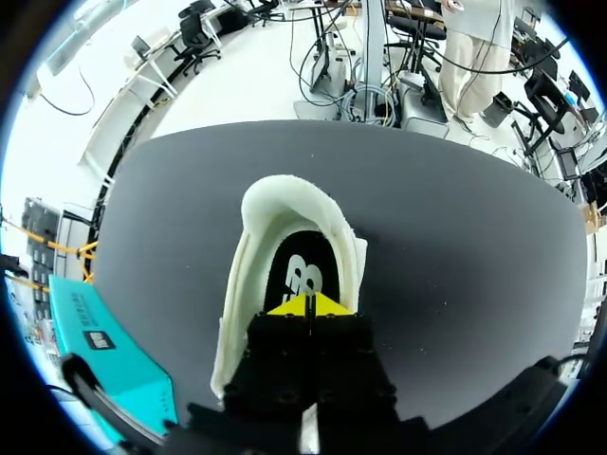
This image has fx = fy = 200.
In this picture, how far from the camera is the black insole seen at (302, 274)?
(a) 7.2 centimetres
(b) 12.8 centimetres
b
What's the depth to the surface at (430, 259)?
(a) 31.3 centimetres
(b) 57.7 centimetres
(c) 17.0 centimetres
(d) 106.4 centimetres
c
distance camera the surface at (465, 306)
(a) 6.8 centimetres
(b) 14.7 centimetres
(c) 3.1 centimetres
(d) 31.7 centimetres
b
How much deeper does the surface at (405, 78) sit in the image than the surface at (375, 131)?
(a) 8.2 centimetres
(b) 28.0 centimetres
(c) 15.2 centimetres
(d) 51.7 centimetres
d
